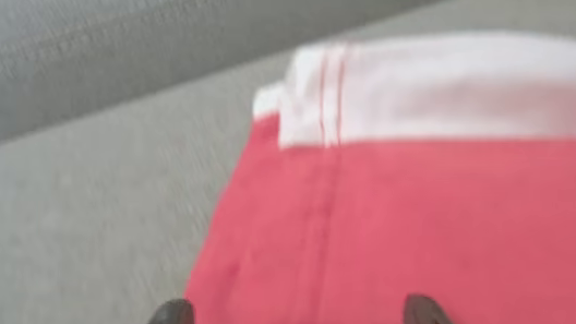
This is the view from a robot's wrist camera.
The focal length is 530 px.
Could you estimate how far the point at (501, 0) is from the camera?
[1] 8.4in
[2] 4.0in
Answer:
1
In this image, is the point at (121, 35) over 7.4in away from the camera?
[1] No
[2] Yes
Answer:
2
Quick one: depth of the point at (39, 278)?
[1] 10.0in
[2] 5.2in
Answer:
2
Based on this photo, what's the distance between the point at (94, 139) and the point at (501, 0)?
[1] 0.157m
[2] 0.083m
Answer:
1
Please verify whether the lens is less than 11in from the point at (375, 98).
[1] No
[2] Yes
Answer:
2
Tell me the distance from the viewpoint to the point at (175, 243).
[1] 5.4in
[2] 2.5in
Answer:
1
